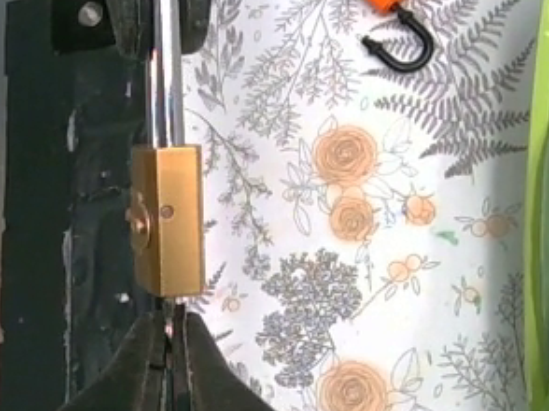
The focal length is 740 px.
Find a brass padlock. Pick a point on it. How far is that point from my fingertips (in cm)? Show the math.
Where the fingertips would meet: pixel (171, 328), depth ≈ 14.9 cm
Brass padlock: pixel (167, 174), depth ≈ 12.7 cm
Forward = object depth - fingertip depth = 12.7 - 14.9 = -2.2 cm
Right of the fingertips ≈ -0.1 cm
Down from the fingertips ≈ -2.9 cm
Straight-line distance = sqrt(forward^2 + right^2 + down^2) = sqrt((-2.2)^2 + (-0.1)^2 + (-2.9)^2) = 3.6 cm
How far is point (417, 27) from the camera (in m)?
0.451
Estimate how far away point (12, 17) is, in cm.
57.5
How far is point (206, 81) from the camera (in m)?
0.502
